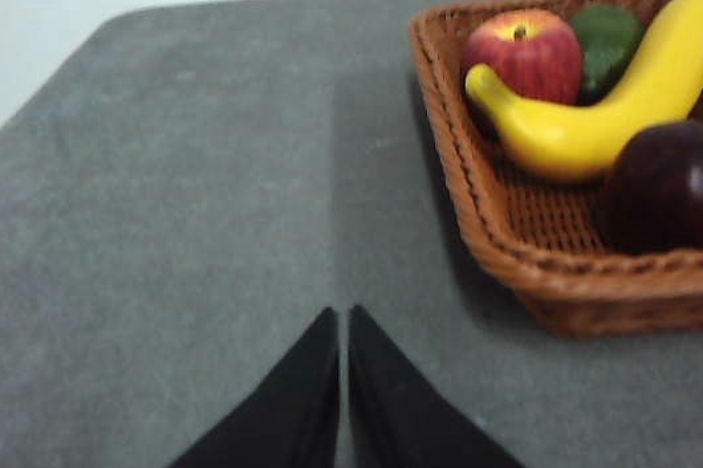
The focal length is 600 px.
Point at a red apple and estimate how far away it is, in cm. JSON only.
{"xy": [527, 45], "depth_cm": 33.0}
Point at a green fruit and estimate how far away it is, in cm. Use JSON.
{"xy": [609, 32], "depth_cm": 36.9}
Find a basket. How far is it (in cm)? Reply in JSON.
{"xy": [527, 226], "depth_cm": 30.4}
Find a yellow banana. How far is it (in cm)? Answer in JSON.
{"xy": [568, 145], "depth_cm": 29.4}
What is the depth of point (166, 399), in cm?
25.1
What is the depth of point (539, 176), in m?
0.33
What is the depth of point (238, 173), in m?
0.39
